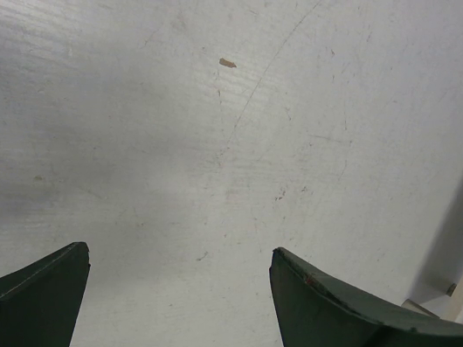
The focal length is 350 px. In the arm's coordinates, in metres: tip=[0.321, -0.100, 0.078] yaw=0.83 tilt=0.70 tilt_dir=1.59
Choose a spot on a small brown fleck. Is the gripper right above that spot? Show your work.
Small brown fleck: pixel (223, 61)
Where the gripper would land: (123, 202)
Error right in the picture ≈ 0.066 m
Error up in the picture ≈ 0.076 m
Picture right, in the arm's axes = (cos(yaw), sin(yaw)) = (cos(0.83), sin(0.83)) = (0.675, 0.738)
Picture up, in the arm's axes = (-sin(yaw), cos(yaw)) = (-0.738, 0.675)
Move = error right · picture right + error up · picture up = 0.066 · (0.675, 0.738) + 0.076 · (-0.738, 0.675) = (-0.012, 0.100) m
Target = tip + move = (0.321, -0.100) + (-0.012, 0.100) = (0.309, 0.000) m
Length of the move = √((-0.012)² + 0.100²) = 0.101 m
Lined up (within 0.02 m)? 0.101 ≥ 0.02, so no
